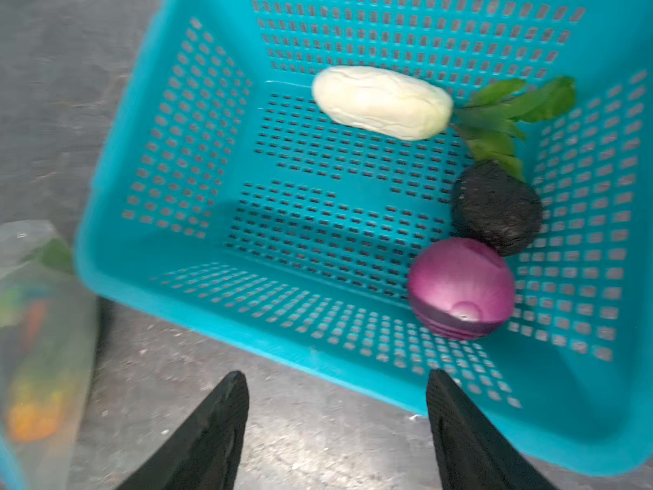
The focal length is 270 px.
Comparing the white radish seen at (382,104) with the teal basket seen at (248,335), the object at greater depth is the white radish.
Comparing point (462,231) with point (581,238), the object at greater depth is point (462,231).
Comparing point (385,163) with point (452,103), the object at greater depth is point (385,163).
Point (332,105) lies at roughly 25 cm from the camera.
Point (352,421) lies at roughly 25 cm from the camera.
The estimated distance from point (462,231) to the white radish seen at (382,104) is 12 cm.
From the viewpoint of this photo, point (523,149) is 24 cm away.
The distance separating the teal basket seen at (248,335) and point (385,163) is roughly 19 cm.
